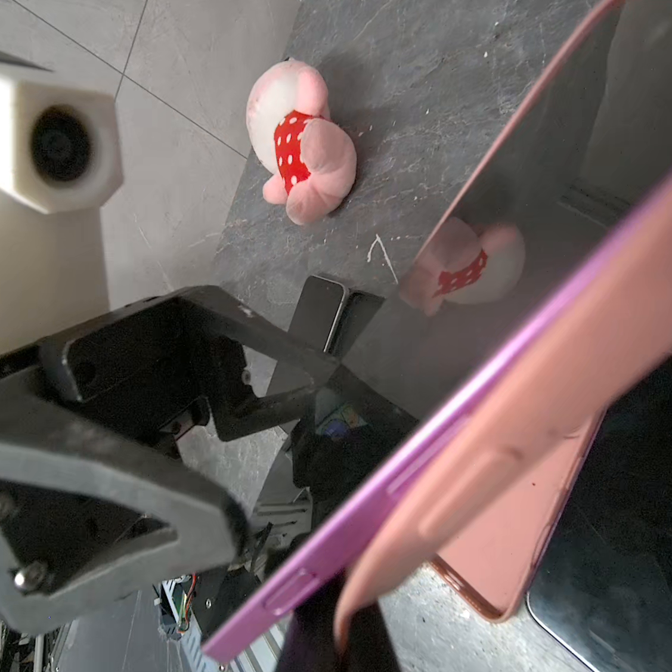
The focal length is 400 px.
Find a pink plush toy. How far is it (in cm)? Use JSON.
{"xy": [304, 149], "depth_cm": 35.5}
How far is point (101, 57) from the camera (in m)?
0.550
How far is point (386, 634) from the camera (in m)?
0.070
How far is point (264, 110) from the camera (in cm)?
41.7
